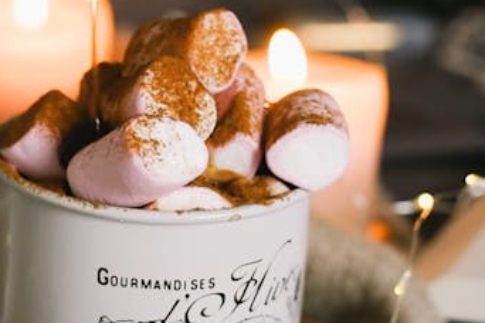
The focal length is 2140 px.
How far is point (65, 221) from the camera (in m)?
0.554
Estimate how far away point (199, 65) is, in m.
0.567
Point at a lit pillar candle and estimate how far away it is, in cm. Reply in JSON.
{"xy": [12, 51], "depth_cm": 82.9}
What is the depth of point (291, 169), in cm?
55.9
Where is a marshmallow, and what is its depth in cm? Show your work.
Location: (138, 162)
Edges: (68, 183), (203, 142)
Size in pixels = √((203 − 68)² + (183 − 142)²) = 141 px
Real size ≈ 3.5 cm
Distance from the camera = focal length × real size / size in pixels = 2140 × 3.5 / 141 = 53.1 cm
